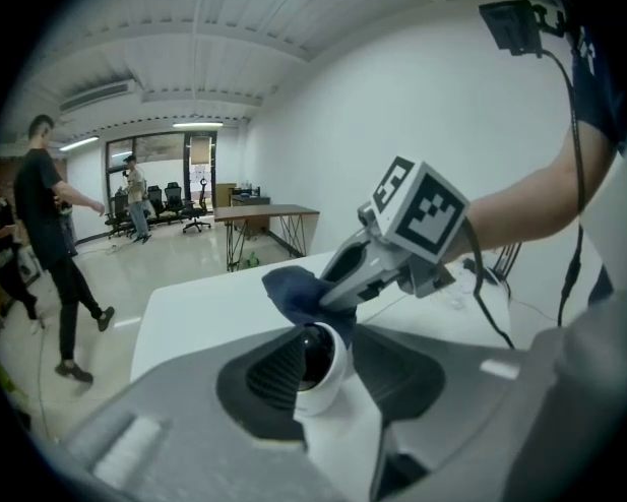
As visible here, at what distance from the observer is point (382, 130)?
2.847ft

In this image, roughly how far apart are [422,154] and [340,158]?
705 millimetres

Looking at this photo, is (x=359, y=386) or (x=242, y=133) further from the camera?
(x=242, y=133)

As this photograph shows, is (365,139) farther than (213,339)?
Yes

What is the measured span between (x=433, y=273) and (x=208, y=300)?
39.0 cm

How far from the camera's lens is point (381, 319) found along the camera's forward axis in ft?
0.878

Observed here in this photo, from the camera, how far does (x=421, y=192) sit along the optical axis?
86 mm

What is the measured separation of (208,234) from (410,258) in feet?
11.292

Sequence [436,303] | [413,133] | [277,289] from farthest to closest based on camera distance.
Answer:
[413,133] → [436,303] → [277,289]

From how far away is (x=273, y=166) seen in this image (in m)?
2.289

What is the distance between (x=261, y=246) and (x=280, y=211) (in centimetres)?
114.4

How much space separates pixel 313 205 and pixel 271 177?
126.8cm

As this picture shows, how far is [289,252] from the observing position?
2.256 meters

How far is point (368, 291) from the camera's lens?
0.505 feet

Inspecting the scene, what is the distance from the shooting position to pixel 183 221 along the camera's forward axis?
342.1 centimetres

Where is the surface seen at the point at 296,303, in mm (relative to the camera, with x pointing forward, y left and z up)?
(172, 20, -61)

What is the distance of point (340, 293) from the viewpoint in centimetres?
16.2

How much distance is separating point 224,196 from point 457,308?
4.955m

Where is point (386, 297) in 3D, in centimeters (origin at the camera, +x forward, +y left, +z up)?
(33.2, -17.3, -11.1)

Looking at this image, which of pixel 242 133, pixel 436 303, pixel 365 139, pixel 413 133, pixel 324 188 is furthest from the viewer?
pixel 242 133

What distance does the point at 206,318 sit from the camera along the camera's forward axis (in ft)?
0.805

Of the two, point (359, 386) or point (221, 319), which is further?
point (221, 319)

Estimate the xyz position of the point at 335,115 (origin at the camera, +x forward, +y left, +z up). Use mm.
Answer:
(1154, -194, 1286)
